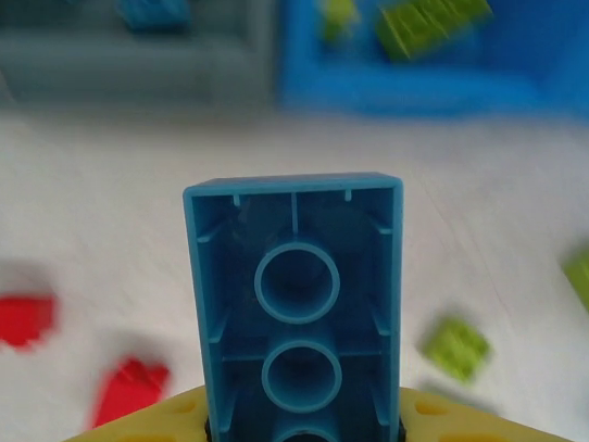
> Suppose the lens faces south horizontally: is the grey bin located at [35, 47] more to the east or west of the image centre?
east
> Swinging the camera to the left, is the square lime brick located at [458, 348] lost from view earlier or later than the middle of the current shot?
earlier
